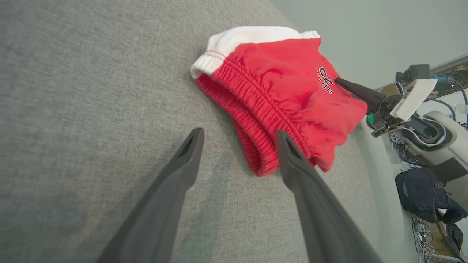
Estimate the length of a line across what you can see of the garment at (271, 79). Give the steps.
Physical size ≈ 13.4 cm
Endpoints: (238, 27), (329, 169)
Size in pixels = √((329 - 238)² + (169 - 27)²) = 169 px
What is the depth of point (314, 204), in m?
0.07
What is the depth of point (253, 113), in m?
0.12
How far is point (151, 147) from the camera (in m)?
0.10
